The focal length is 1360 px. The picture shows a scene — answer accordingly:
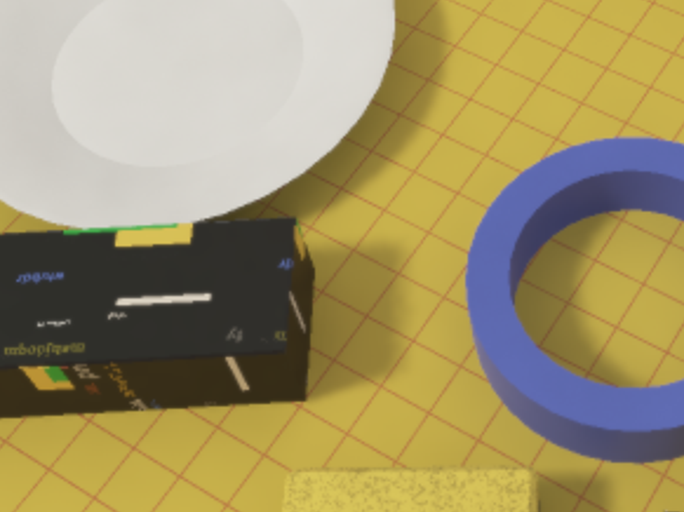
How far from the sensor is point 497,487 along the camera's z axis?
0.381 meters

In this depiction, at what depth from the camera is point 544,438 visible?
0.412m

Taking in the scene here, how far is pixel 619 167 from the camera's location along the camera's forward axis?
428mm

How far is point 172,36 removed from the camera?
0.513 m

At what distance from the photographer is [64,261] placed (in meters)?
0.432

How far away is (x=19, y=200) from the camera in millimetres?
465
